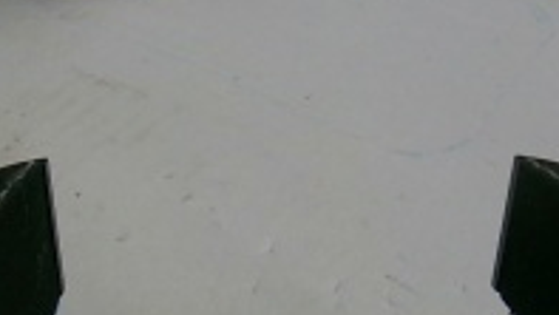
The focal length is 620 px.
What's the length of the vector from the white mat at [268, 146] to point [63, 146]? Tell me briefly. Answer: Roughly 8.8 centimetres.
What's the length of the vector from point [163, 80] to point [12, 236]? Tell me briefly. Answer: Roughly 21.9 centimetres.
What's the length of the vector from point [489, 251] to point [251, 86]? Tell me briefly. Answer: Roughly 13.6 centimetres.
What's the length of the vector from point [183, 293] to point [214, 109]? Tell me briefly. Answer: Roughly 10.8 centimetres.
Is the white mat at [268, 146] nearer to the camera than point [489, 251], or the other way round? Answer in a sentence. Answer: Point [489, 251] is closer.
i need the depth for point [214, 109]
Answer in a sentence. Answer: It's about 28.8 centimetres away.
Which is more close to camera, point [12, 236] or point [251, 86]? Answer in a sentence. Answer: Point [12, 236] is in front.
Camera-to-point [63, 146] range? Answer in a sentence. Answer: It's roughly 26.2 centimetres from the lens.
